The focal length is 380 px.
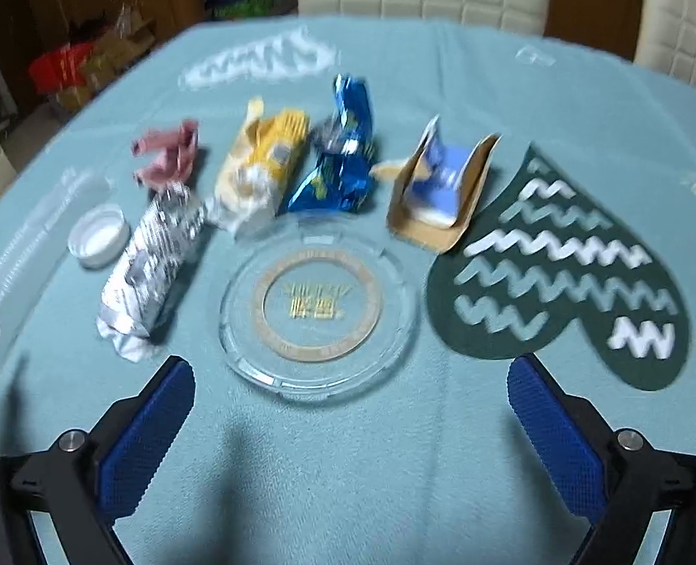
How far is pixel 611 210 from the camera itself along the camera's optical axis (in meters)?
0.188

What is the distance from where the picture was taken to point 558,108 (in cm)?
25.6

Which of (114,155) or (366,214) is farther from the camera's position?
(114,155)

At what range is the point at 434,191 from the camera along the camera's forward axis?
187 mm

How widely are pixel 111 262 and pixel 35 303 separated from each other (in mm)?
60

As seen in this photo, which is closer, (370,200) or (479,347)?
(479,347)

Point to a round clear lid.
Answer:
(318, 302)

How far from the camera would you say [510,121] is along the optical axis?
0.794 feet

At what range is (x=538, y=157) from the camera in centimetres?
21.7

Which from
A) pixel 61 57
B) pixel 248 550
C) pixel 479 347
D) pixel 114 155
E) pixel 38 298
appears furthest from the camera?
pixel 61 57

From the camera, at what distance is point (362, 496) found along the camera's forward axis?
0.387 ft

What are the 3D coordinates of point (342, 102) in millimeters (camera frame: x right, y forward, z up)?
(-3, 194, 98)

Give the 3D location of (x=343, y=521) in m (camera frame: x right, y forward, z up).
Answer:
(-0.002, 0.113, -0.082)

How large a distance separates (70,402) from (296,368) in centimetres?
11.1

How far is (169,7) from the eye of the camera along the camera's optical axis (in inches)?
60.22

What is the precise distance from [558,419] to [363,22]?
1.528ft

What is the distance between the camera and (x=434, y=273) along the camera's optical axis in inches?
6.70

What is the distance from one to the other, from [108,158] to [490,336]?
0.293 m

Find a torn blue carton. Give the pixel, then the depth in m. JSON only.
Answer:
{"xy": [439, 187], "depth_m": 0.186}
